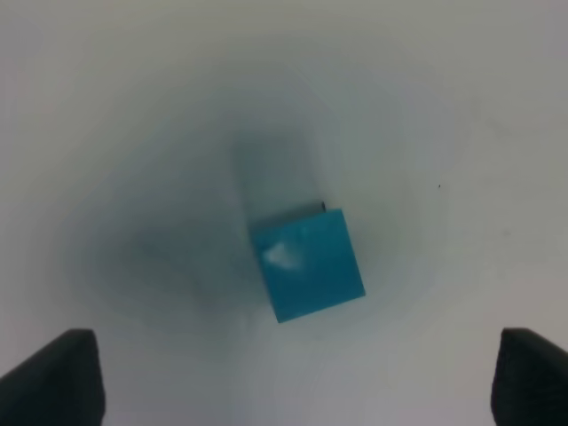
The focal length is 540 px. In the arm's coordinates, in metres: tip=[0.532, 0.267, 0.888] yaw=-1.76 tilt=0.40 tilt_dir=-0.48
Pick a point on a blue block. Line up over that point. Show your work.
Blue block: pixel (306, 256)
Where the gripper would land: (266, 281)
Offset right in the image ≈ 0.017 m
Offset up in the image ≈ 0.010 m
Image right, in the arm's axes = (cos(yaw), sin(yaw)) = (cos(-1.76), sin(-1.76)) = (-0.188, -0.982)
Image up, in the arm's axes = (-sin(yaw), cos(yaw)) = (0.982, -0.188)
Move = offset right × image right + offset up × image up = 0.017 × (-0.188, -0.982) + 0.010 × (0.982, -0.188) = (0.007, -0.019) m
Goal = tip + move = (0.532, 0.267) + (0.007, -0.019) = (0.539, 0.248) m
Length of the move = √(0.007² + (-0.019)²) = 0.02025 m
Lined up before the move (within 0.02 m)? 0.02025 ≥ 0.02, so no
